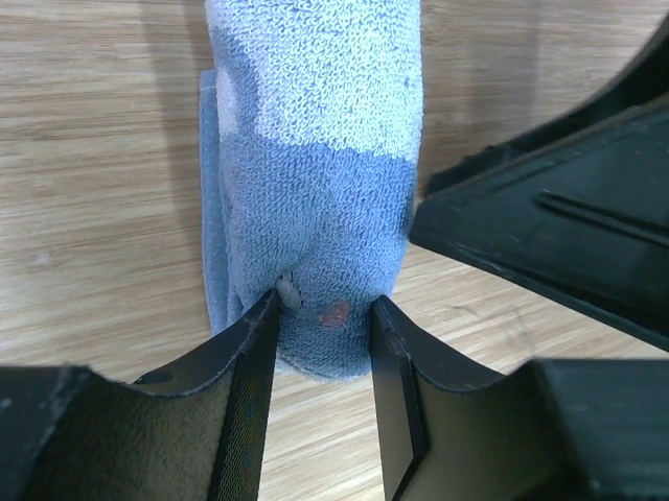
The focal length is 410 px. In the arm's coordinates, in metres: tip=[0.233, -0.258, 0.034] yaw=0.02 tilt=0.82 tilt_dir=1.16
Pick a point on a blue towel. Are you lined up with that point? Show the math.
Blue towel: at (312, 91)
Going straight down, the gripper lands at: (326, 302)
Error right in the image ≈ -0.015 m
Error up in the image ≈ 0.067 m
Image right, in the arm's axes = (cos(yaw), sin(yaw)) = (cos(0.02), sin(0.02)) = (1.000, 0.020)
Image up, in the arm's axes = (-sin(yaw), cos(yaw)) = (-0.020, 1.000)
Move = error right * image right + error up * image up = -0.015 * (1.000, 0.020) + 0.067 * (-0.020, 1.000) = (-0.016, 0.067) m
Goal = tip + move = (0.233, -0.258) + (-0.016, 0.067) = (0.217, -0.191) m
Distance to move = sqrt((-0.016)^2 + 0.067^2) = 0.069 m
Lined up (within 0.02 m)? 0.069 >= 0.02, so no
